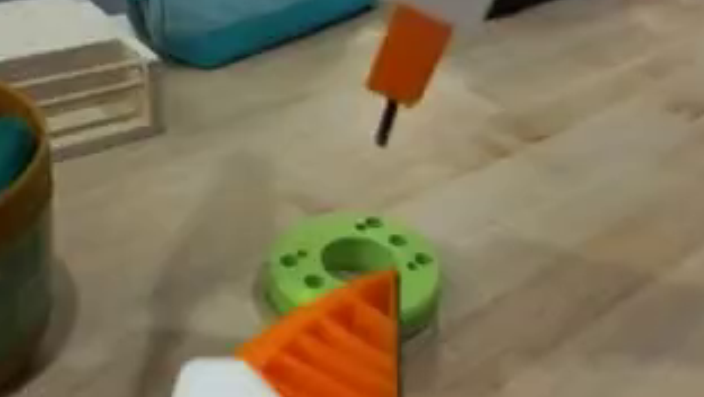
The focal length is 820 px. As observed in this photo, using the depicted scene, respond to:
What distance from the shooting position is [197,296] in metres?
0.413

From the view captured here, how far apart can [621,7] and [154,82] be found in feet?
1.635

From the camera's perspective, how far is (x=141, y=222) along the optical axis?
1.506 ft

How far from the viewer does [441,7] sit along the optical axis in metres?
0.260

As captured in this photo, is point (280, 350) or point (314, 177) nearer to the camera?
point (280, 350)

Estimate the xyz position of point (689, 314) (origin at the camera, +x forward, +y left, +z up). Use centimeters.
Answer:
(43.8, -18.5, -6.4)

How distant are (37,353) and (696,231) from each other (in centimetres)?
38.5

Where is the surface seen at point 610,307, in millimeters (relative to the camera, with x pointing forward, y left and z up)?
(437, -141, -59)

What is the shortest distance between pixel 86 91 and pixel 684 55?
1.683 ft

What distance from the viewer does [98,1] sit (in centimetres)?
142.0

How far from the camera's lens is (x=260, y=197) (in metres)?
0.488

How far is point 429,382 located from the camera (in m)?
0.379

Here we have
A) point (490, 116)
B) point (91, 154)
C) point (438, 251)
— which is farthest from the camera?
point (490, 116)

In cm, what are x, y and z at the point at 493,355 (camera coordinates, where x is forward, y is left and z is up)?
(39.8, -7.0, -7.7)

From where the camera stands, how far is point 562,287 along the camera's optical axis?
447mm

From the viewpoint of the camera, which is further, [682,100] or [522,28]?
[522,28]

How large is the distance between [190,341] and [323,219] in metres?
0.100

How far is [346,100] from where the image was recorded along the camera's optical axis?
600 mm

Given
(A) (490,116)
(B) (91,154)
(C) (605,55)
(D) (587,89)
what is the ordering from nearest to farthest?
1. (B) (91,154)
2. (A) (490,116)
3. (D) (587,89)
4. (C) (605,55)

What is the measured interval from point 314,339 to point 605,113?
0.533 meters

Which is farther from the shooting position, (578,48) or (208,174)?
(578,48)

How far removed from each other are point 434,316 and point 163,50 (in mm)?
308

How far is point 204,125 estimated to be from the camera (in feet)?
1.804
